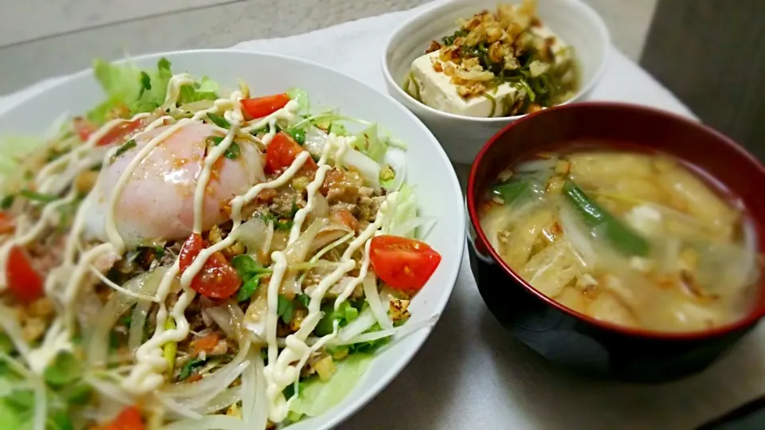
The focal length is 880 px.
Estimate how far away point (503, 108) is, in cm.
39.2
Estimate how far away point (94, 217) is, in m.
0.311
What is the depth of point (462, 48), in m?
0.408
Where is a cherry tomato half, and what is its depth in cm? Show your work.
Position in the image: (402, 261)
Endpoints: (370, 250), (434, 271)
Apparent size = √((434 − 370)² + (271 − 250)²) = 67 px
Actual size ≈ 2.6 cm
Distance = focal length × actual size ÷ apparent size = 880 × 2.6 ÷ 67 = 34.1 cm
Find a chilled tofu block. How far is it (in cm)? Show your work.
Position in the image: (449, 95)
Endpoints: (411, 79), (509, 108)
Apparent size = √((509 − 411)² + (108 − 79)²) = 102 px
Actual size ≈ 4.5 cm
Distance = focal length × actual size ÷ apparent size = 880 × 4.5 ÷ 102 = 38.8 cm
